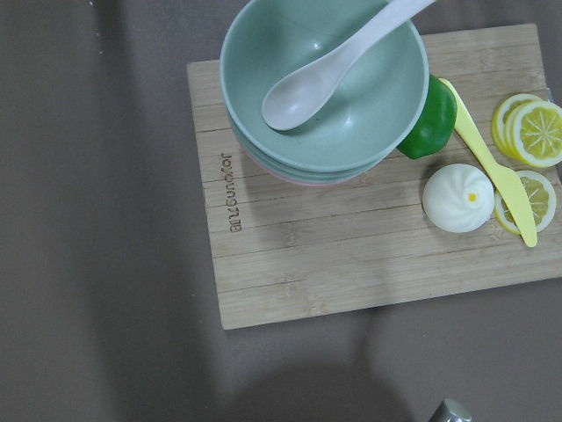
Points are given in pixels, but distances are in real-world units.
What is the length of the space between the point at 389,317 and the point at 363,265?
0.054 metres

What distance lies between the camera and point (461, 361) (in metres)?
0.372

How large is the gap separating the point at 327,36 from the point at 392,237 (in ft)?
0.594

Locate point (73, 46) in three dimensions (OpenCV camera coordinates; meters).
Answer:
(-0.190, -0.150, 0.370)

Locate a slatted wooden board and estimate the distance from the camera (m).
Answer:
(290, 265), 0.363 m

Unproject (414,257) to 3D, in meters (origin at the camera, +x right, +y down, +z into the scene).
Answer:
(0.122, 0.043, 0.369)

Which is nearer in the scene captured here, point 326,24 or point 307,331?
point 326,24

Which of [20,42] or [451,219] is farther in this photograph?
[20,42]

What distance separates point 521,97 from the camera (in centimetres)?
37.2

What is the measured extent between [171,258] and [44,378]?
0.152 m

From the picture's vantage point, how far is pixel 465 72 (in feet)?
1.242

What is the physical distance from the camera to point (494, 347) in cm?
37.4

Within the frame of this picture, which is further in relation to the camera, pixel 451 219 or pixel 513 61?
pixel 513 61

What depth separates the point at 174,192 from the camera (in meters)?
0.368

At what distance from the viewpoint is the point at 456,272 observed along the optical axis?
37.0 centimetres

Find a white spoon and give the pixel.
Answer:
(325, 79)

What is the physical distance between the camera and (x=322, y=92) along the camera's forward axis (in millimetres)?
298

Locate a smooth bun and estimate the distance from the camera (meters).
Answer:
(457, 198), 0.340 meters

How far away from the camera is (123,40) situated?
1.221 ft

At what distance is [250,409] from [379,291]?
0.156 metres
